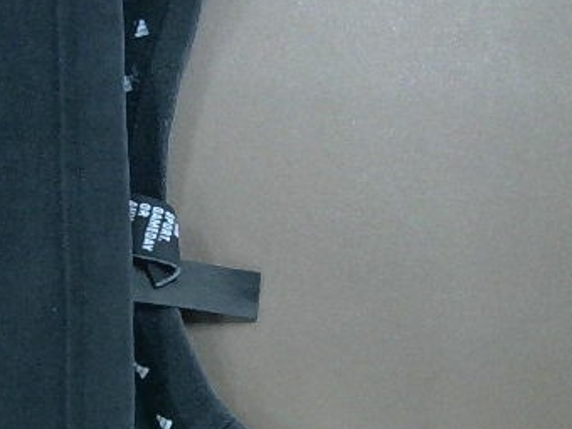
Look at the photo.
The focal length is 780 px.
[request] I'd like the distance from the camera to the spot at x=158, y=150. Answer in mm.
[reply] I'd say 257 mm.
[request] Quick one: depth of the spot at x=492, y=396? Answer in mm.
[reply] The depth is 260 mm.
[request] What's the z-distance of the spot at x=212, y=164 from the camera? Answer in mm.
[reply] About 264 mm.
[request] Check: the spot at x=556, y=428 nearer than 100 mm to camera? Return a boolean.
[reply] false
[request] Looking at this photo, what's the depth of the spot at x=214, y=47? Answer in mm.
[reply] It's roughly 271 mm from the lens.
[request] Any idea how far the spot at x=492, y=396 is from the spot at x=556, y=428? Answer in mm.
[reply] The distance is about 23 mm.
[request] Depth estimate for the spot at x=446, y=47, please. Answer in mm.
[reply] 278 mm from the camera.
[request] Estimate depth: the spot at x=300, y=394. Answer in mm.
[reply] 254 mm from the camera.
